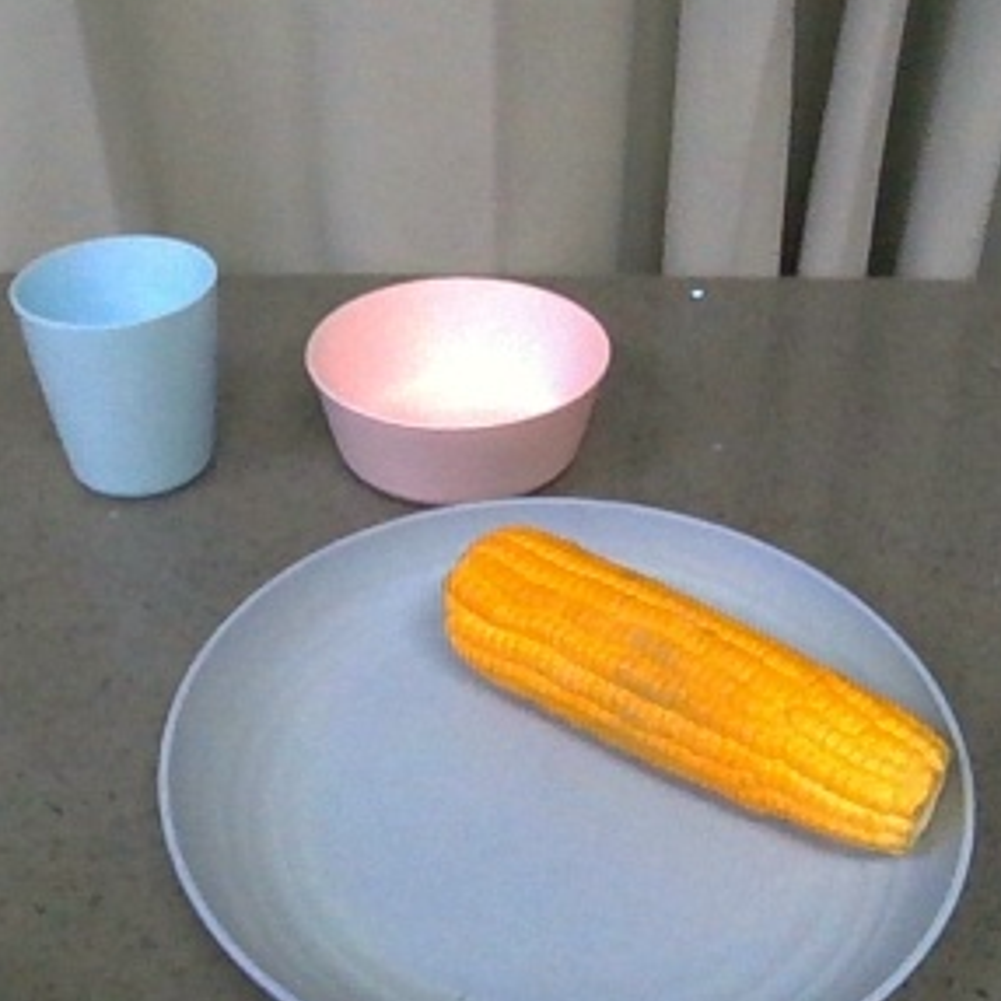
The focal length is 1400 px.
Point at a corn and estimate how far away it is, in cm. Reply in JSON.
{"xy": [617, 652], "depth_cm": 40.0}
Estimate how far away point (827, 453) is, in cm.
58.0
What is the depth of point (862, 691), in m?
0.39
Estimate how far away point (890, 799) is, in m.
0.37
